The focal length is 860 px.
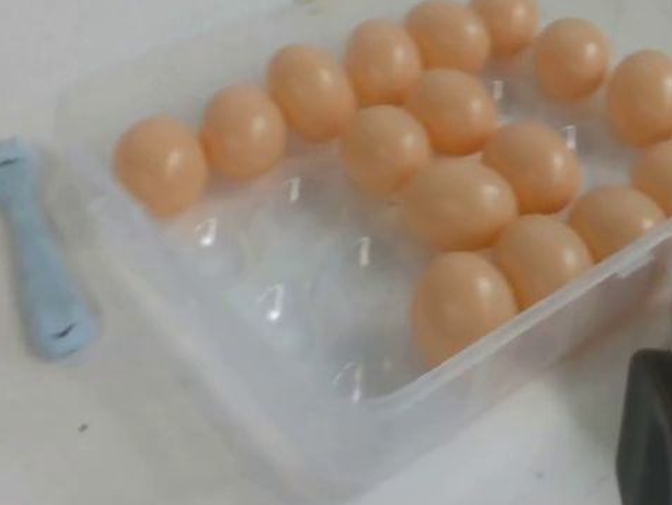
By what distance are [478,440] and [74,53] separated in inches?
13.84

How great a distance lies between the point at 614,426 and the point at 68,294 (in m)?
0.237

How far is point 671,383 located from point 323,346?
0.275 metres

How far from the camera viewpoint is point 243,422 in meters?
0.347

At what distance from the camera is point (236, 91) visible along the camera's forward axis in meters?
0.435

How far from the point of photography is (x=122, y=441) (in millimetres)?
342

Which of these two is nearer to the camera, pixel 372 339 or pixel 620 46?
pixel 372 339

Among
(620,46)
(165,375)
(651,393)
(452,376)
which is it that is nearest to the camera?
(651,393)

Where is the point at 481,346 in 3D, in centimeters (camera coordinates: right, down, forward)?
(5.0, 3.2, 29.4)

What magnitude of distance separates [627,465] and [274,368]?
0.254m

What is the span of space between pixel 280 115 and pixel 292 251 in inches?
2.94

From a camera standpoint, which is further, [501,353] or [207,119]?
[207,119]

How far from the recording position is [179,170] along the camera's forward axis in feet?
1.334

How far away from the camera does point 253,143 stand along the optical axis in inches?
16.71

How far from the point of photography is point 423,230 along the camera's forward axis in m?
0.399

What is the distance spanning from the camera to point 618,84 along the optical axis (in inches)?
18.11

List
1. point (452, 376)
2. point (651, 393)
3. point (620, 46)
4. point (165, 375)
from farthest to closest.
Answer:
point (620, 46) > point (165, 375) > point (452, 376) > point (651, 393)

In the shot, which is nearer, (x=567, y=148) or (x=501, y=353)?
(x=501, y=353)

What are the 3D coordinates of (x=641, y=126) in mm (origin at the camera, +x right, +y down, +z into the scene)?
(161, -66, 449)

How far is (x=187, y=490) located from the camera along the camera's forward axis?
327 millimetres

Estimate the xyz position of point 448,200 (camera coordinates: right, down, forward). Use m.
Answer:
(0.051, -0.023, 0.387)

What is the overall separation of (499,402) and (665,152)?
15.6 cm

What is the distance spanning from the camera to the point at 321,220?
16.75 inches
